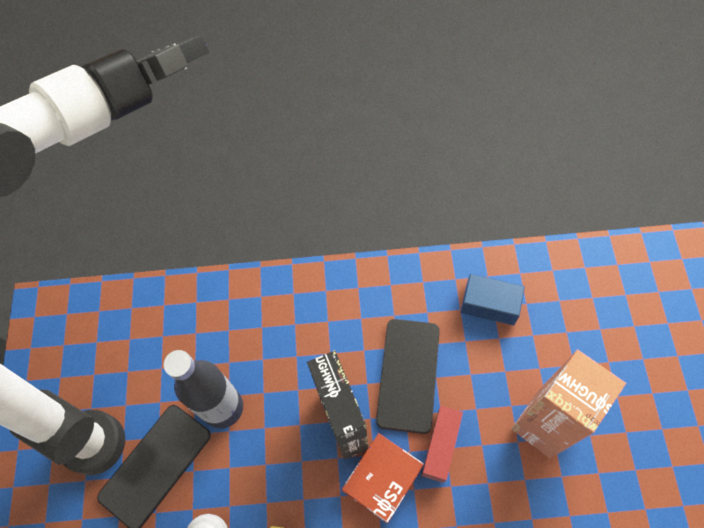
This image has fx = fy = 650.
How far is the phone at (153, 467) from me, looking through this camera (inches)? A rough figure will do. Leave out the unit. -> 35
How far is the bottle at (204, 390) from me, looking through this camera (inches)? A rough figure will do. Leave out the unit. -> 31
How far is the block at (442, 444) from me, looking through this camera (inches)? A rough figure will do. Leave out the unit. -> 34
How far is the surface at (438, 459) from me, looking through this camera (inches)? A rough figure will do. Leave out the unit. -> 34
How far is the surface at (165, 410) from me, looking through this camera (inches)? A rough figure will do. Leave out the unit. -> 37
How far is the surface at (516, 425) from me, looking through this camera (inches)? A rough figure will do. Leave out the unit. -> 35
Identify the one closer to the camera: the surface at (641, 438) or the surface at (40, 402). -> surface at (40, 402)
Would you say the surface at (619, 66) sits under 200 inches away from the camera? Return a boolean. -> true
